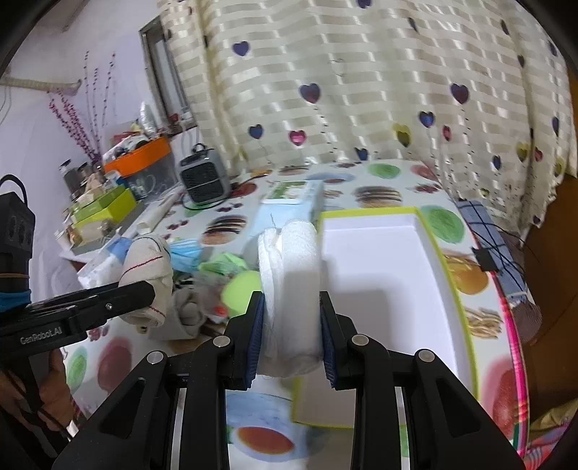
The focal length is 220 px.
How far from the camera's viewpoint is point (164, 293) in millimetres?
154

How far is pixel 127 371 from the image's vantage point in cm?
20.0

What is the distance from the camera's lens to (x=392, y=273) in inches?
9.88

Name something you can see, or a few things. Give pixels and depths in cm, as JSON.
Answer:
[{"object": "white towel", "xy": [289, 289], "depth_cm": 11.1}, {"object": "white tray", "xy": [379, 275], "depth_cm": 25.4}]

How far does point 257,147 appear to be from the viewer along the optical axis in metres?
0.63

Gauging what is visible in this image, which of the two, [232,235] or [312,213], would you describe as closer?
[312,213]

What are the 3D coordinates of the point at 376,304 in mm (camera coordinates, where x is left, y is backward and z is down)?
(-98, -224, 68)

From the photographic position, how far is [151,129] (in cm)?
66.4

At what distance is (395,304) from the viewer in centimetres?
21.7

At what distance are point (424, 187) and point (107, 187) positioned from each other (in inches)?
39.69

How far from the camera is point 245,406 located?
0.538 ft

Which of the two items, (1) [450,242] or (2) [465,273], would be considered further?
(1) [450,242]

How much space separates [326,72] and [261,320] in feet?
1.99

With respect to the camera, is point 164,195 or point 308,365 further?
point 164,195

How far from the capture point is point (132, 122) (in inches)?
24.83

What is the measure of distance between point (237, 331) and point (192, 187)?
0.50 m

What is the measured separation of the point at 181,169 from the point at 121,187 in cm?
37.5

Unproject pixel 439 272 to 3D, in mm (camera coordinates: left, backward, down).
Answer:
(-175, -210, 34)
